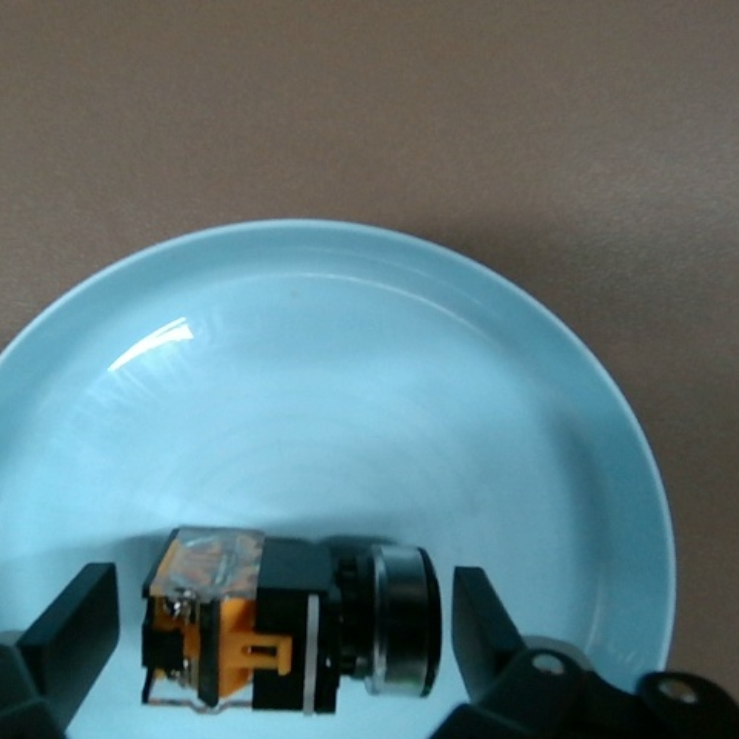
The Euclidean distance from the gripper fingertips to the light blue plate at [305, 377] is 63 mm.
